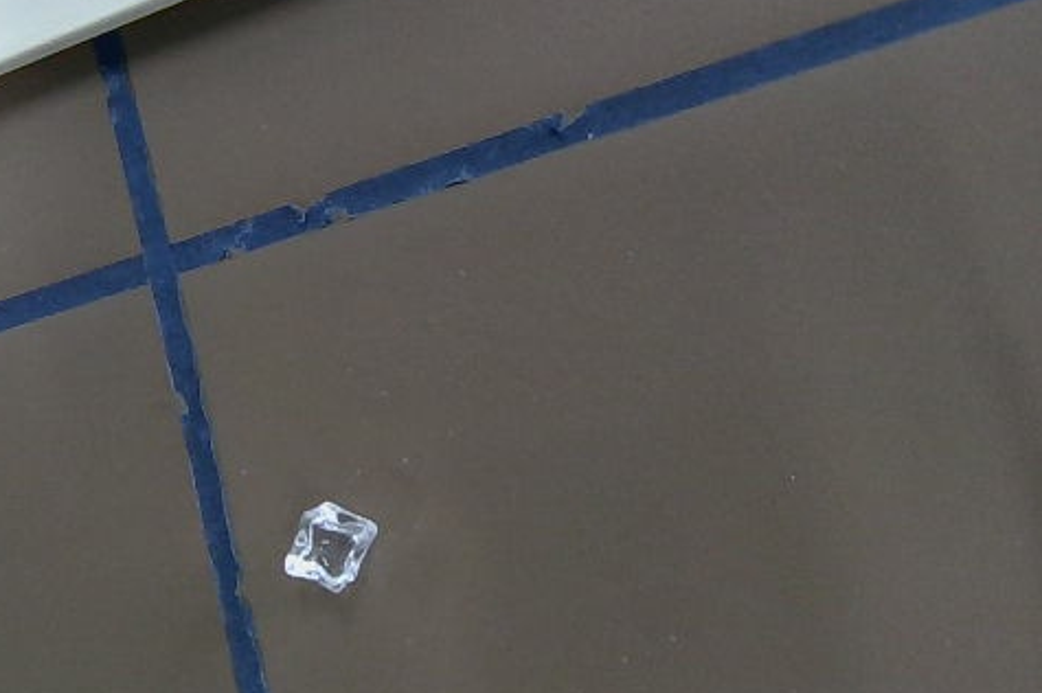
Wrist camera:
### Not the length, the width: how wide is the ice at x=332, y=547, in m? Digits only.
0.021

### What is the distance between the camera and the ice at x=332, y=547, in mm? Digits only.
298

